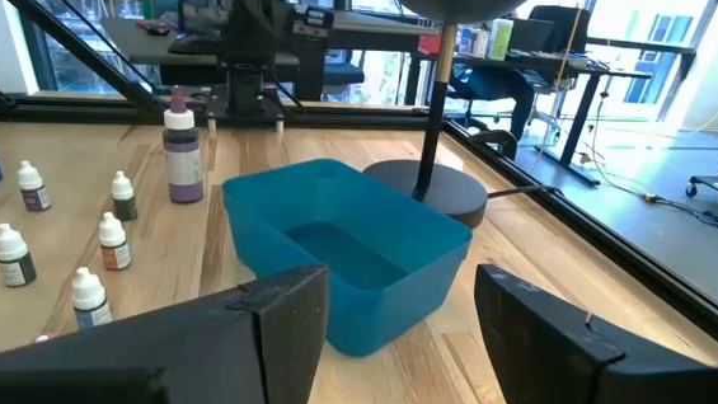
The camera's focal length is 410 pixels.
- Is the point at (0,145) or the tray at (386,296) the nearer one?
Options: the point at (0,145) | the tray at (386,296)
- the tray at (386,296)
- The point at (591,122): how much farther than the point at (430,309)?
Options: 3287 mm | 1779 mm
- 3287 mm
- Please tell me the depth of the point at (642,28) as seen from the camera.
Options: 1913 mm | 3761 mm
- 3761 mm
